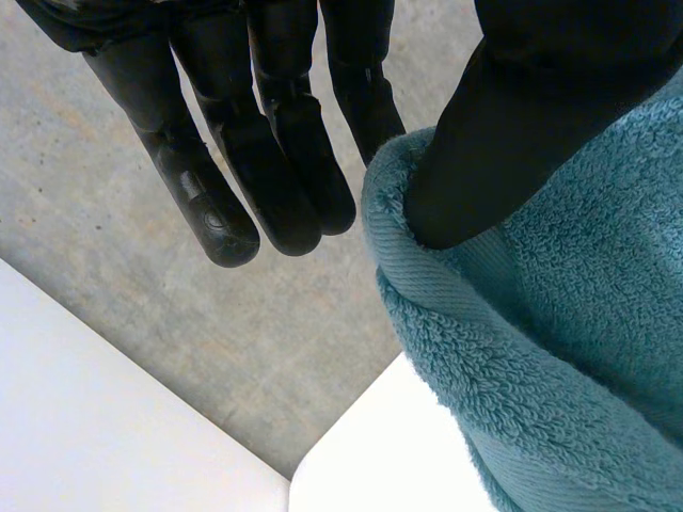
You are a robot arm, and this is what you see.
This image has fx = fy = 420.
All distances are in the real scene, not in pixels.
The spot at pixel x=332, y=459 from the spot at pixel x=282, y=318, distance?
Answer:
8.6 inches
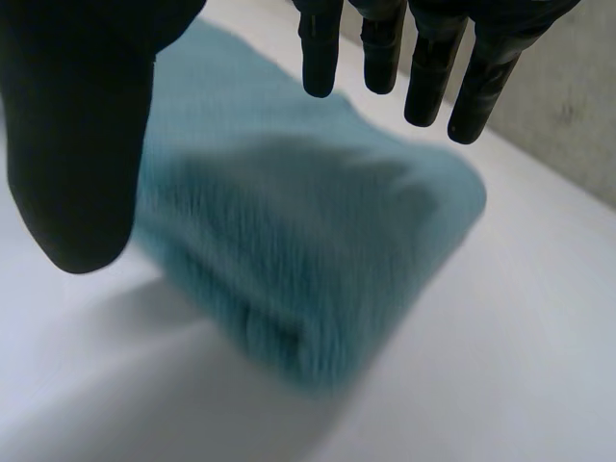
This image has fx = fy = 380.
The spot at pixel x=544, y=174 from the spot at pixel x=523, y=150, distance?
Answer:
2.4 inches
